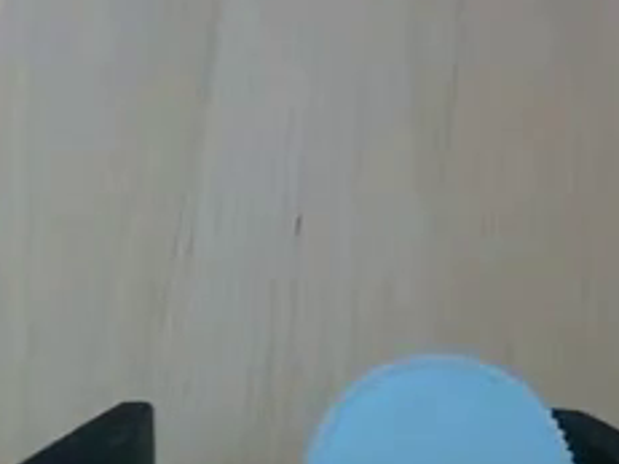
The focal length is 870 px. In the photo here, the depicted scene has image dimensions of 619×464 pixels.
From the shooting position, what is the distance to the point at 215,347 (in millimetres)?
152

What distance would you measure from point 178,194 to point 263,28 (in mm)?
38

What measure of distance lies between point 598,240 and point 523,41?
4.1cm

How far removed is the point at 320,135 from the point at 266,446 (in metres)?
0.06

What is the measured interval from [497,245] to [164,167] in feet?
0.20

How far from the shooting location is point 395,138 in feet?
0.53

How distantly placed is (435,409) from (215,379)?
0.07 metres

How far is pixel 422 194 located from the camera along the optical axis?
6.25 inches

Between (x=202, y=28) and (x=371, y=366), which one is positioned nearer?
(x=371, y=366)

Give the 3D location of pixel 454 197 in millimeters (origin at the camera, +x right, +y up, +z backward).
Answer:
(26, 6, -158)

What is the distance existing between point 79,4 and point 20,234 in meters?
0.05

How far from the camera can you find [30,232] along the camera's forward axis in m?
0.16

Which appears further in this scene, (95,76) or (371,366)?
(95,76)

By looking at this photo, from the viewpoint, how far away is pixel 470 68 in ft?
0.55

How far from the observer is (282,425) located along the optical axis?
0.481ft

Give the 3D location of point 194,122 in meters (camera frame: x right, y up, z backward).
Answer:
(-0.022, 0.021, -0.166)

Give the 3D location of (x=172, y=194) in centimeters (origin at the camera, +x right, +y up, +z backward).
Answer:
(-2.6, 0.7, -16.2)

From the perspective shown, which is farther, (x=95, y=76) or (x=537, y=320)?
(x=95, y=76)

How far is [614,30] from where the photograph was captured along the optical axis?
167mm

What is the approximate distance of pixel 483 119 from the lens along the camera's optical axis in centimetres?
16.3

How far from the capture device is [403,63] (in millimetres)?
168
